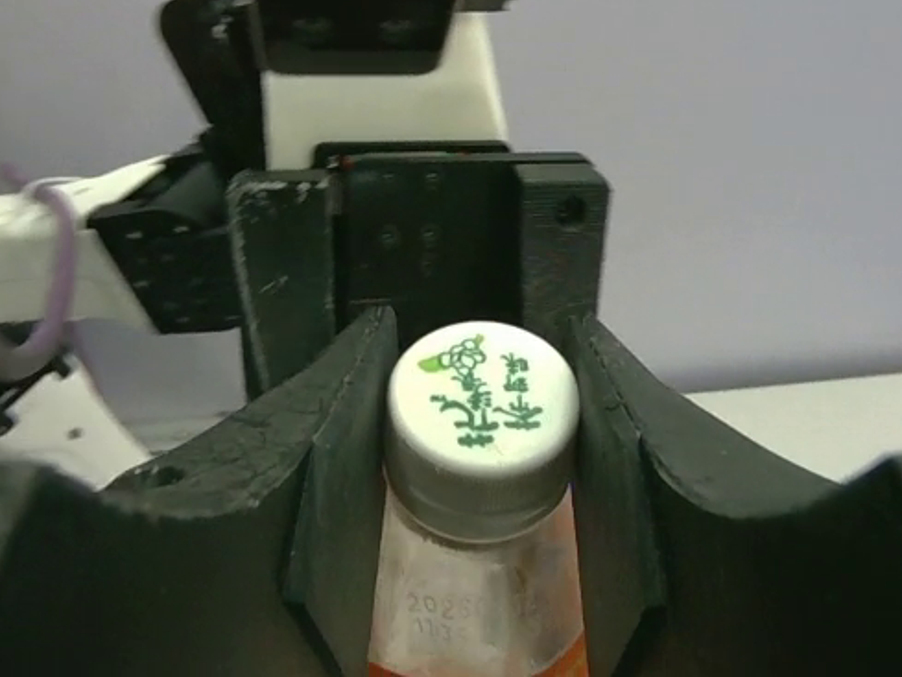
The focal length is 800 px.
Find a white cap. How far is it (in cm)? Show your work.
Pixel: (482, 390)
Opposite edges: (479, 541), (485, 322)
Size in the image = sqrt((485 - 479)^2 + (541 - 322)^2) = 219 px
True size ≈ 3.2 cm
Distance from the camera = focal length * true size / size in the image = 800 * 3.2 / 219 = 11.7 cm
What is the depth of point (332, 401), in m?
0.100
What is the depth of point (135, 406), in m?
0.795
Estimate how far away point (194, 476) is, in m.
0.075
